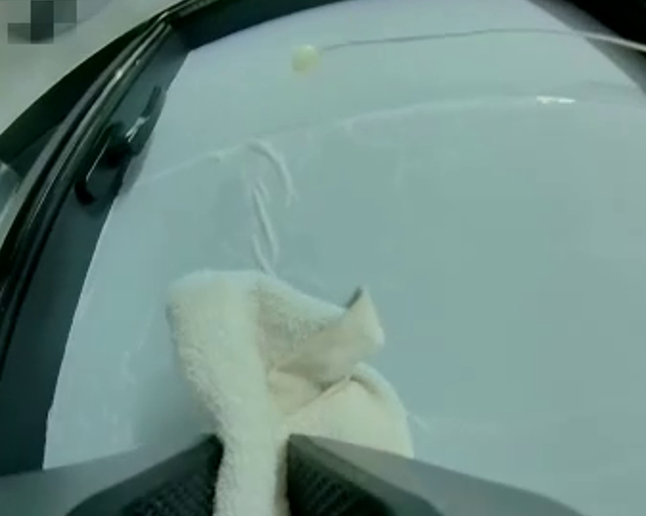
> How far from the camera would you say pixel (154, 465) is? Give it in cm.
The estimated depth of pixel (154, 465) from the camera is 5.9 centimetres.
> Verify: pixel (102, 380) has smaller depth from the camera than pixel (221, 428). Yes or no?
no
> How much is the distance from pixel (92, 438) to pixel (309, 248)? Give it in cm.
The segment joining pixel (92, 438) and pixel (309, 248) has a length of 21.5 centimetres.
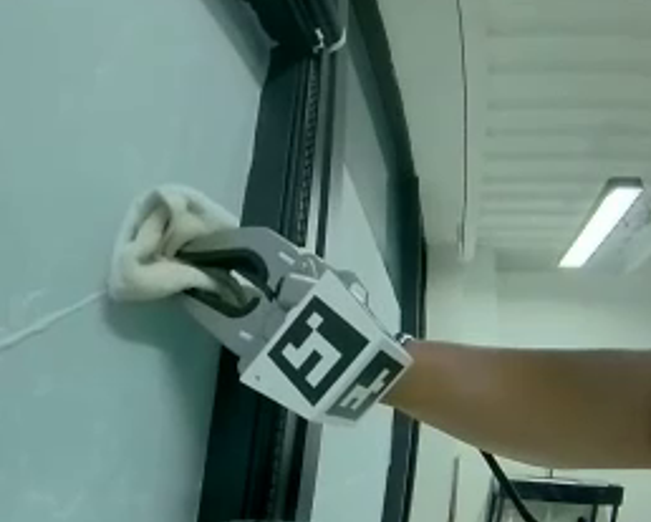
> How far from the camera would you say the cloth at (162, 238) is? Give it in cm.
The estimated depth of the cloth at (162, 238) from the camera is 29.4 centimetres.
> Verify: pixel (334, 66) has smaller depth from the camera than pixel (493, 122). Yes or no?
yes
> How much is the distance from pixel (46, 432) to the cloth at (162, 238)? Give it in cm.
The segment joining pixel (46, 432) and the cloth at (162, 238) has a length of 17.5 centimetres.
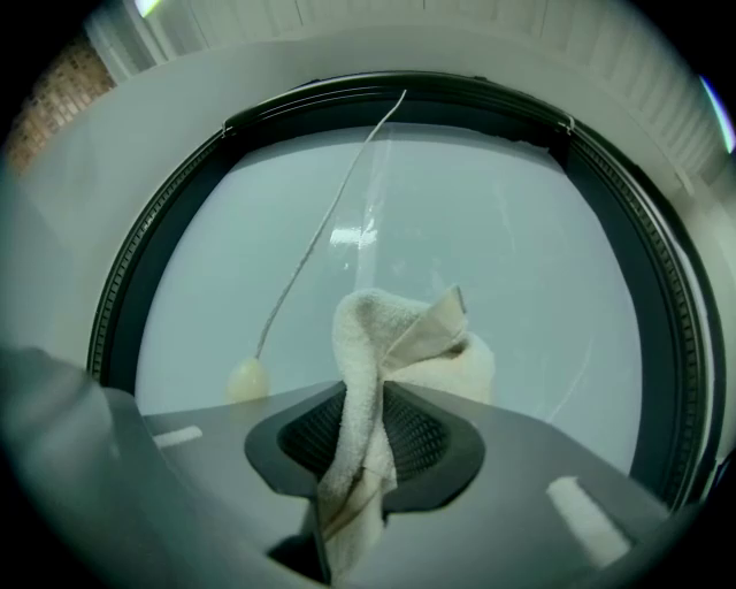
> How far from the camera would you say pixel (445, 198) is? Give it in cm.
The estimated depth of pixel (445, 198) from the camera is 18.7 centimetres.
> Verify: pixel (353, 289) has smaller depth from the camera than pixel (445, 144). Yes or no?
yes
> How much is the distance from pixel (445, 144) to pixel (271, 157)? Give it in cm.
The segment joining pixel (445, 144) and pixel (271, 157) has a length of 37.0 centimetres.
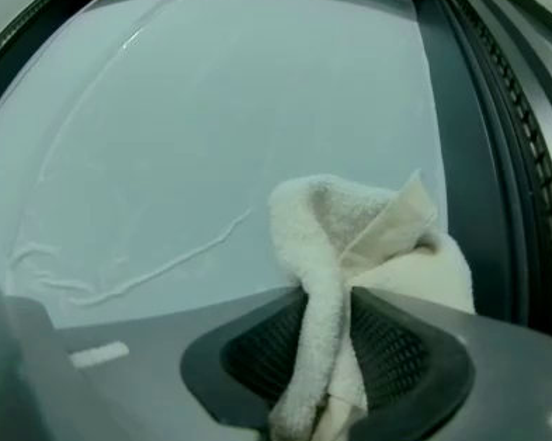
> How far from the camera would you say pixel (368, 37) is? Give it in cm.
The estimated depth of pixel (368, 37) from the camera is 18.1 centimetres.
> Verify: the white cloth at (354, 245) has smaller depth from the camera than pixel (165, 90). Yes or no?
yes
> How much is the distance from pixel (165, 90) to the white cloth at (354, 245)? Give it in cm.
The segment joining pixel (165, 90) and the white cloth at (354, 245) has a length of 22.0 centimetres.
